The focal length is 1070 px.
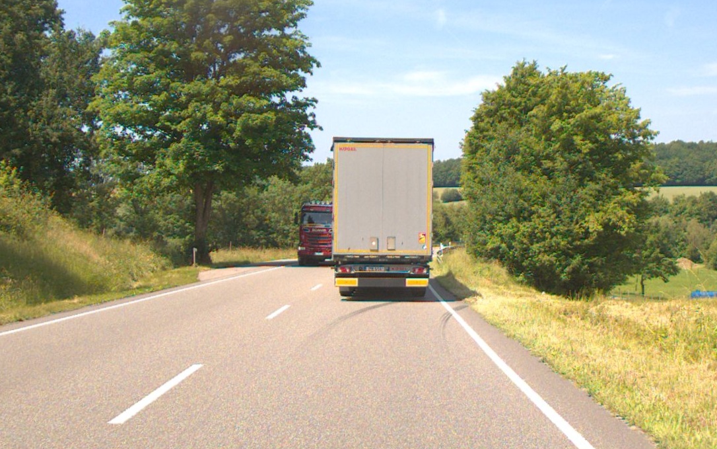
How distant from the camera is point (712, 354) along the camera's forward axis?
13.1 m

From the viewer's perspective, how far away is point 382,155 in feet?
85.5

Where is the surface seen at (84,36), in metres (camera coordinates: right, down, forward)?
(-16.33, -10.67, 64.65)

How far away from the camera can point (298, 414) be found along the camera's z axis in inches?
364

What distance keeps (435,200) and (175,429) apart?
1769 cm

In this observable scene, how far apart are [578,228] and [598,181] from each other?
2.62m

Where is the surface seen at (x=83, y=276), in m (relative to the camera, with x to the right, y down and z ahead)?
(-9.14, 1.65, 36.01)

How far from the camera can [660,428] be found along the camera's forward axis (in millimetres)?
8183

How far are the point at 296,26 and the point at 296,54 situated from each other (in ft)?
12.3

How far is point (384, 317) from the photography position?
20.8 meters

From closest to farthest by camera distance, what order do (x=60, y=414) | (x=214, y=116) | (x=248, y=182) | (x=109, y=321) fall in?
(x=60, y=414), (x=109, y=321), (x=214, y=116), (x=248, y=182)

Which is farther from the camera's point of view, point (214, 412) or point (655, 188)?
point (655, 188)

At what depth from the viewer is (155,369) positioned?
1254 cm

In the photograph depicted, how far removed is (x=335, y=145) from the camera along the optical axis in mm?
26106

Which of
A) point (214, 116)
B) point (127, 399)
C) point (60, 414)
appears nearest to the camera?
point (60, 414)

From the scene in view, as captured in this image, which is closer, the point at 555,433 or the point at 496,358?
the point at 555,433

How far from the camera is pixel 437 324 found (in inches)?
754

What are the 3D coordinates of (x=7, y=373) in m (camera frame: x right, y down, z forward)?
(-3.91, 1.58, 12.10)

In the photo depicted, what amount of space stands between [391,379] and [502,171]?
4425 cm

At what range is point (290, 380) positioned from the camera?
11534 mm

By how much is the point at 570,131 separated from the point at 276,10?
18.1 meters

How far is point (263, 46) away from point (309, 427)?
53157mm
